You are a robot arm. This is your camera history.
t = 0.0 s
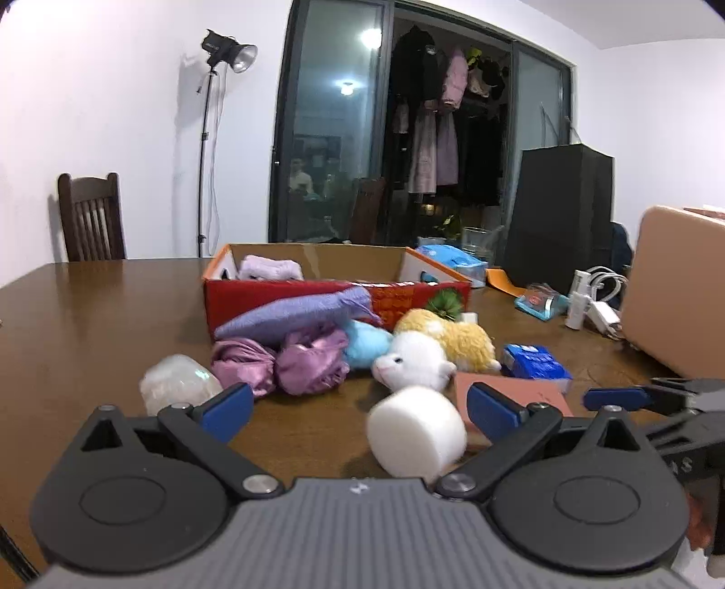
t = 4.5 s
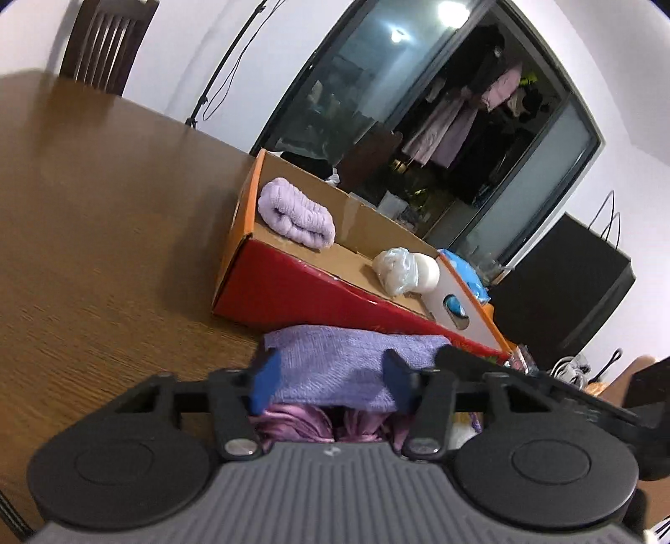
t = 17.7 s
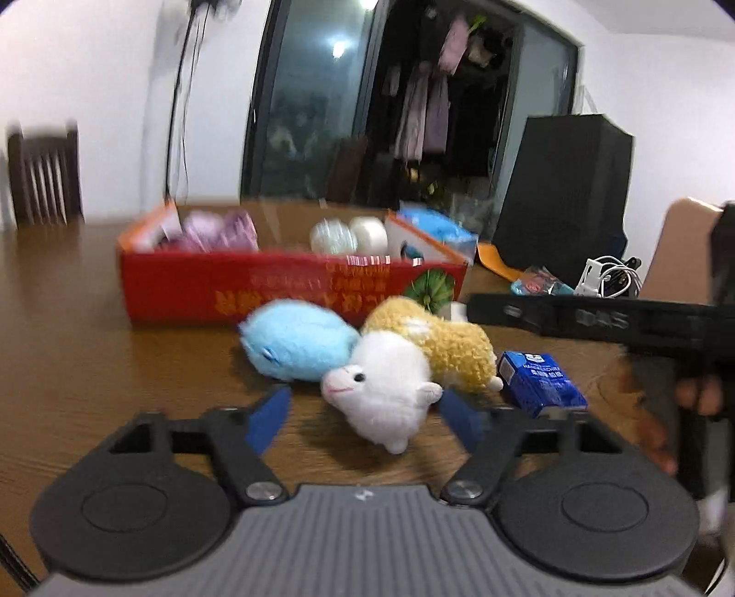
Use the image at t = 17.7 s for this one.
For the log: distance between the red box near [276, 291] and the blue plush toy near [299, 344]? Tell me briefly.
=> My estimate is 7.9 centimetres.
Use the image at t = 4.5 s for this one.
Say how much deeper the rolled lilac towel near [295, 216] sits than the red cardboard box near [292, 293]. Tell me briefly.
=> Estimated 15.2 centimetres.
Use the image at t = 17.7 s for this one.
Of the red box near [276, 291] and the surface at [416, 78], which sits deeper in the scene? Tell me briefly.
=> The surface at [416, 78] lies farther out.
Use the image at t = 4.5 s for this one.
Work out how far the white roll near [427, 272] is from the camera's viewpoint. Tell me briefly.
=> 44.4 centimetres.
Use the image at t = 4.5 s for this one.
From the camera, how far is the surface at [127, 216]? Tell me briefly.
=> It's about 22.8 centimetres away.
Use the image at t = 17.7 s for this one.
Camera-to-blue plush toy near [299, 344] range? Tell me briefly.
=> It's 22.4 centimetres away.
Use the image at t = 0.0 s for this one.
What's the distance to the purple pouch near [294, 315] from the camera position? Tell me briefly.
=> Somewhere near 28.3 centimetres.
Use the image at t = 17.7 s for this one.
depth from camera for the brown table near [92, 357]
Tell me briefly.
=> It's 20.5 centimetres away.
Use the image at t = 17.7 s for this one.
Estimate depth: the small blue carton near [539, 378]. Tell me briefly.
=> Maybe 24.5 centimetres.
